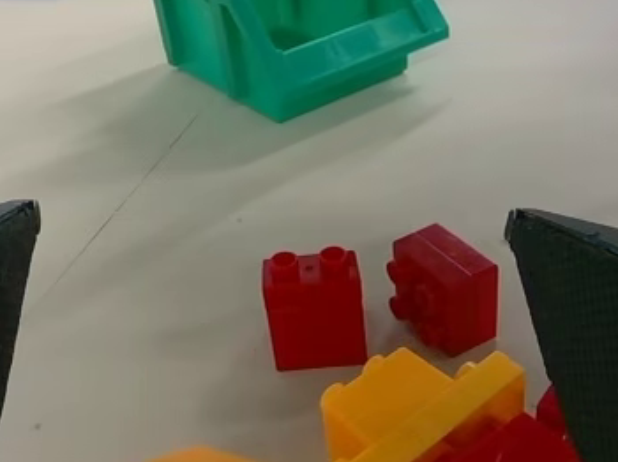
Which is more close to camera, point (150, 258) or point (271, 81)?

point (150, 258)

How much farther from the camera is point (329, 290) than point (611, 461)?

15.9cm

Which of point (417, 247) and point (112, 272) is the camera farther from?

point (112, 272)

How far would I have to move to get from point (150, 258) to point (611, 461) in a straight line?

26.6cm

